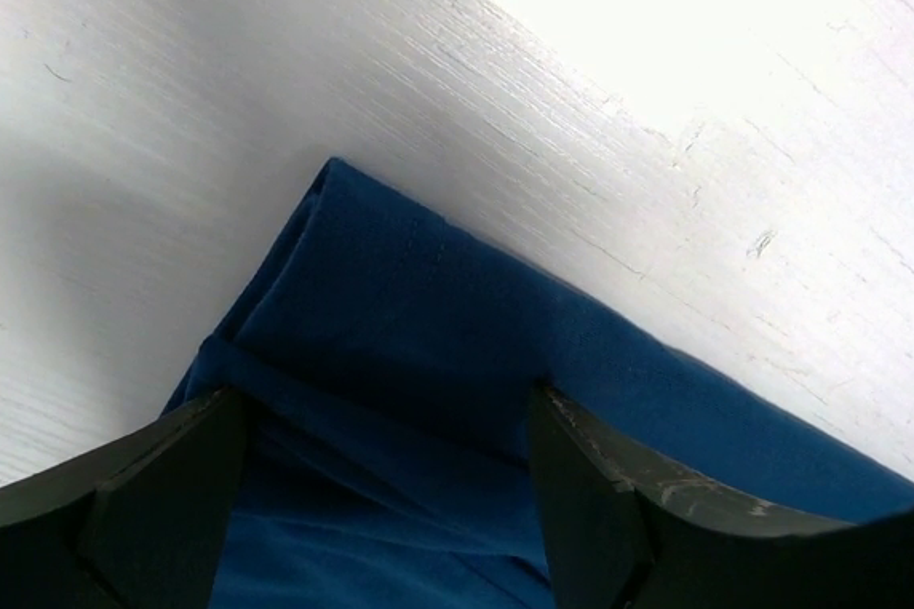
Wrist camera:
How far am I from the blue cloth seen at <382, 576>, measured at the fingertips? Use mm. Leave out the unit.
59
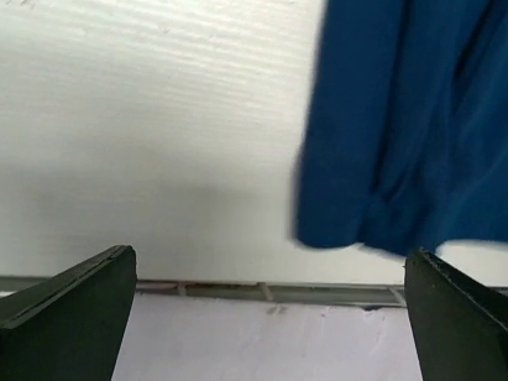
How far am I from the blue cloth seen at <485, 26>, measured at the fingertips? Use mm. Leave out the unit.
181
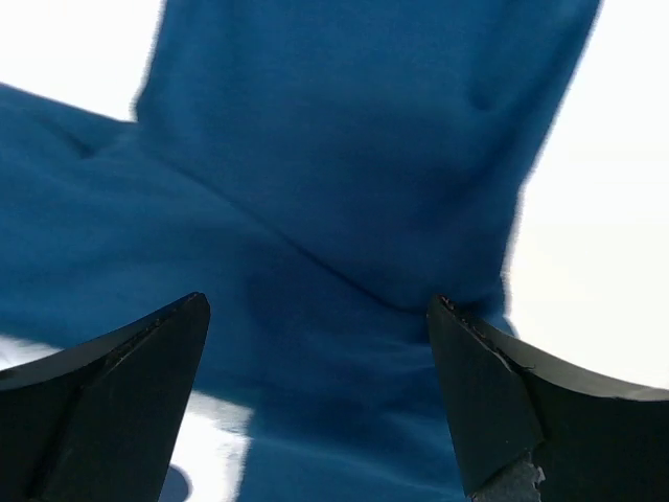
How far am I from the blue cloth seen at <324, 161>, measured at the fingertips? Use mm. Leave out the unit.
50
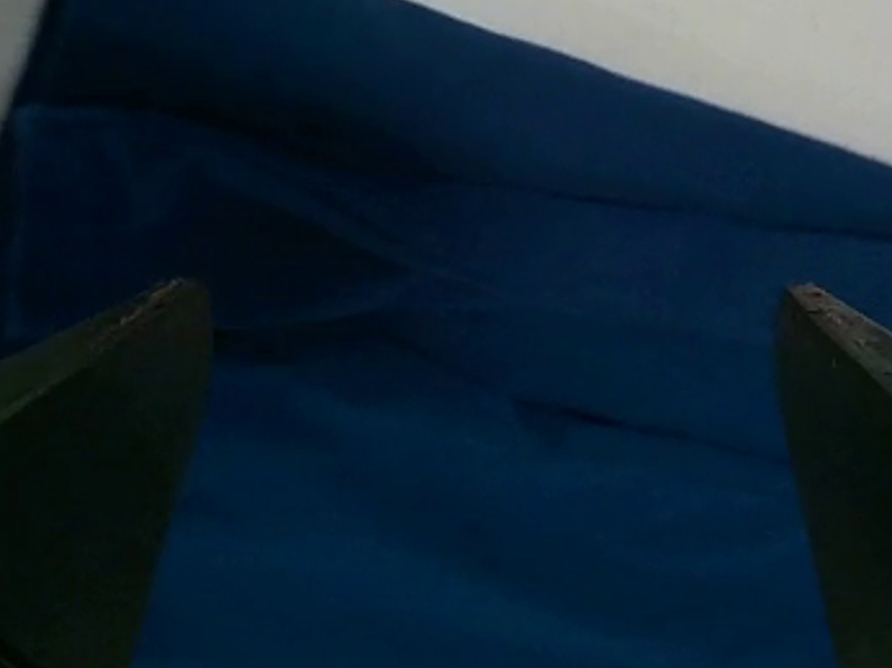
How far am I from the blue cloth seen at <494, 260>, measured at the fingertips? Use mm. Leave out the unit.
109
